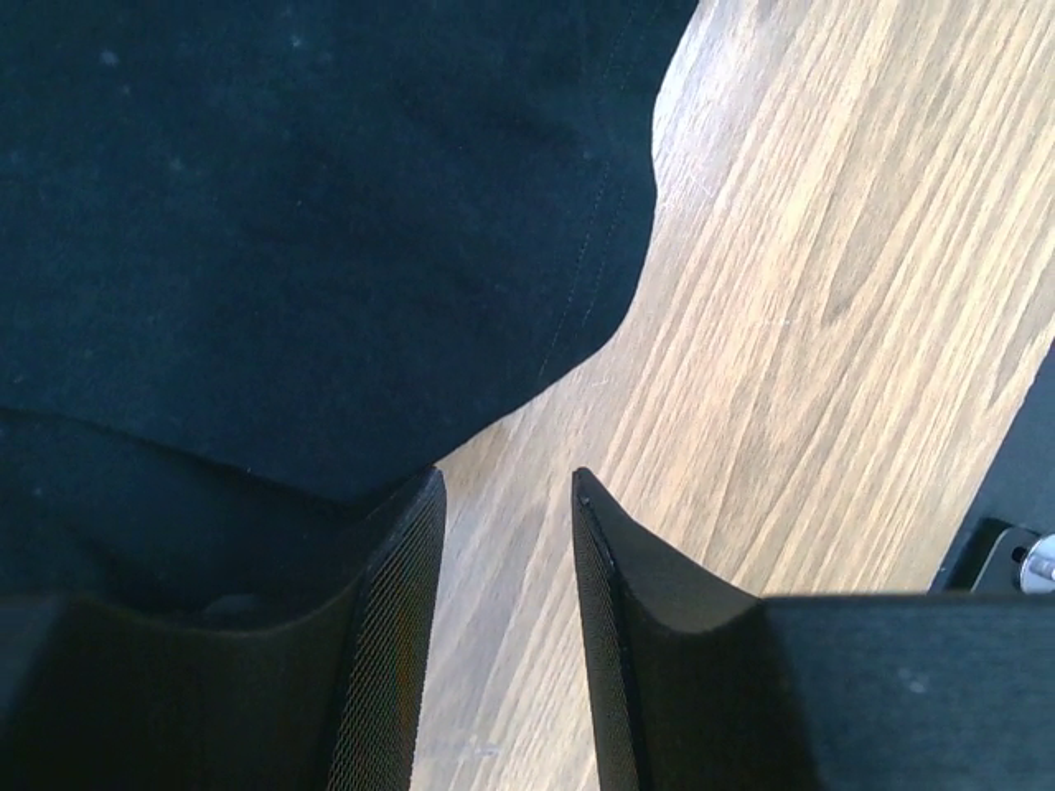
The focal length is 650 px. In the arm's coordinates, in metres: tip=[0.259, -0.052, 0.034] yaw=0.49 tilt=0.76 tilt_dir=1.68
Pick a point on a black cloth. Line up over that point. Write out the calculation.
Black cloth: pixel (314, 234)
Where the gripper would land: (478, 448)
Gap right in the image ~ -0.039 m
Gap up in the image ~ 0.055 m
Image right, in the arm's axes = (cos(yaw), sin(yaw)) = (cos(0.49), sin(0.49)) = (0.882, 0.471)
Image up, in the arm's axes = (-sin(yaw), cos(yaw)) = (-0.471, 0.882)
Move = gap right * image right + gap up * image up = -0.039 * (0.882, 0.471) + 0.055 * (-0.471, 0.882) = (-0.060, 0.030) m
New position = tip + move = (0.259, -0.052) + (-0.060, 0.030) = (0.199, -0.022) m
Distance to move = sqrt((-0.060)**2 + 0.030**2) = 0.067 m
Lined up already (within 0.02 m)? 0.067 >= 0.02, so no
